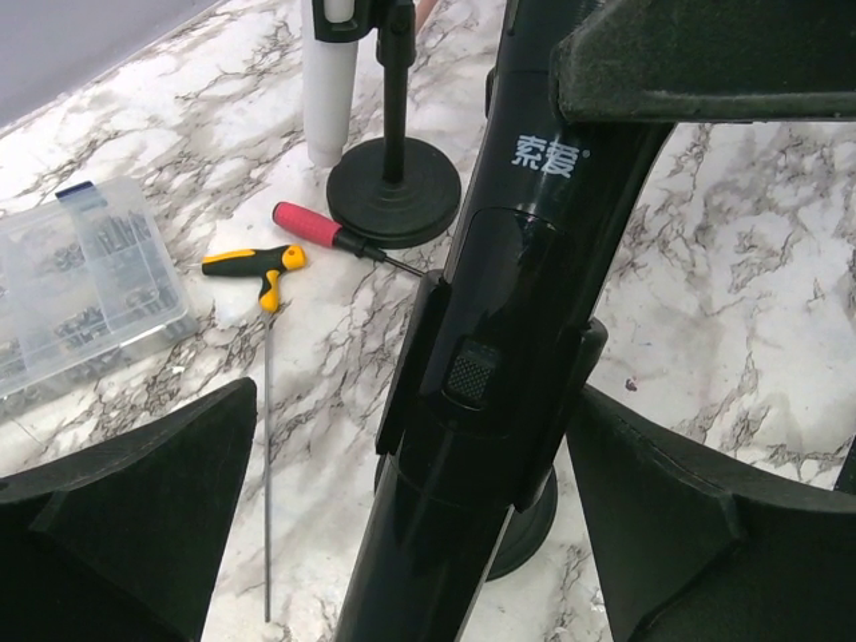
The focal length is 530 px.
If the lens is focused on the red screwdriver near column 314, row 228, should I tell the photographer to turn the focus nearer or farther to sharpen the black microphone near column 495, row 335?

nearer

If the camera were pointing due north, would the black microphone near column 495, row 335 be west or east of the red screwdriver near column 314, row 228?

east

If a robot told to pick up whichever of the red screwdriver near column 314, row 228 or the black microphone near column 495, row 335 is on the left grabbed the wrong one, which did it grab?

the black microphone

Consider two claims. First: the black microphone near column 495, row 335 is farther from the lens than the red screwdriver near column 314, row 228. Second: the red screwdriver near column 314, row 228 is farther from the lens than the black microphone near column 495, row 335. Which one is correct, the first claim or the second claim?

the second claim

